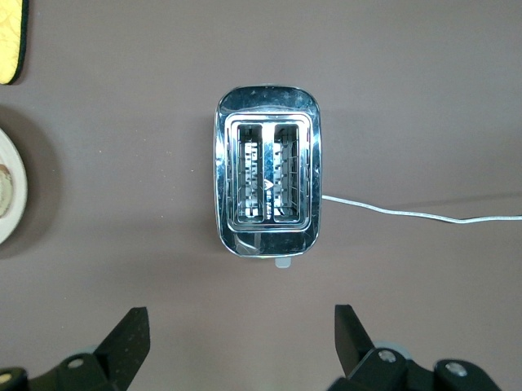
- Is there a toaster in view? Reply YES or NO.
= YES
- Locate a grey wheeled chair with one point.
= No grey wheeled chair in this image
